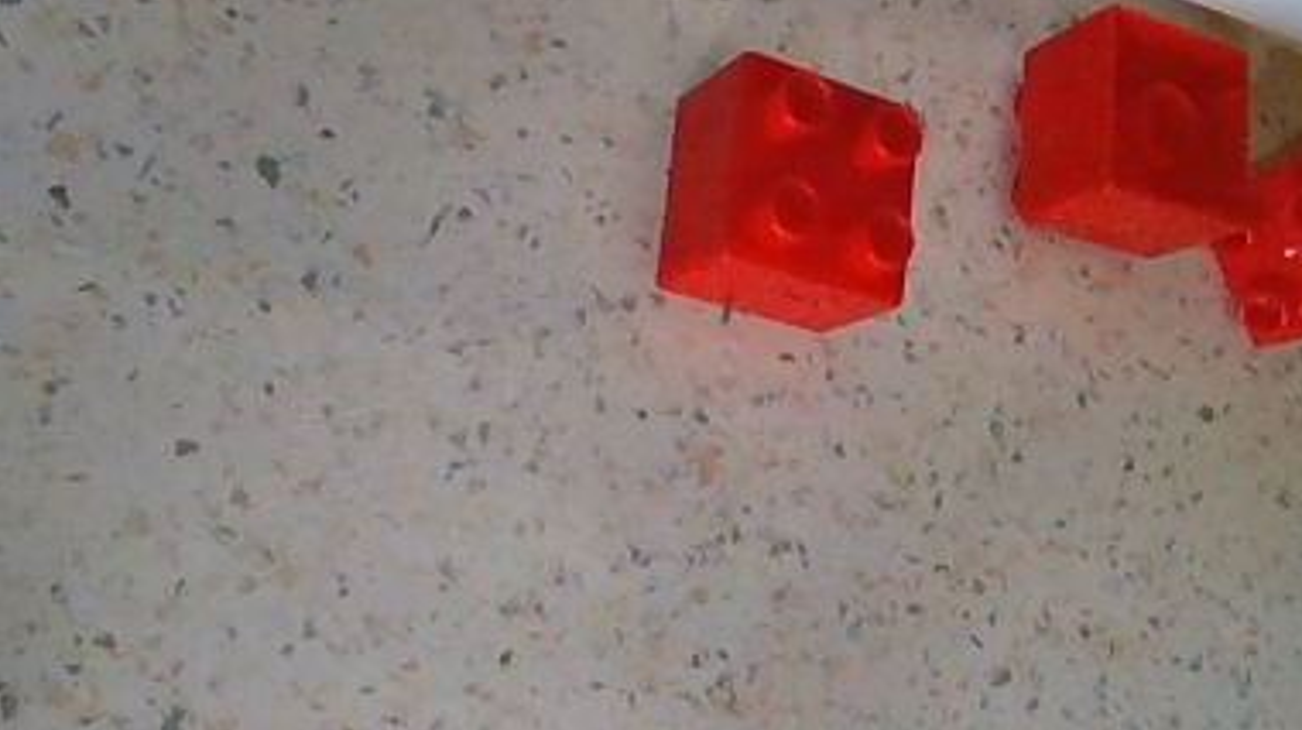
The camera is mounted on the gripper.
> Does the width of the red lego seen at (789,193) exceed 0.02 meters?
Yes
> What's the camera depth reading for the red lego seen at (789,193), in m? Round it. Tell me briefly.
Roughly 0.18 meters.
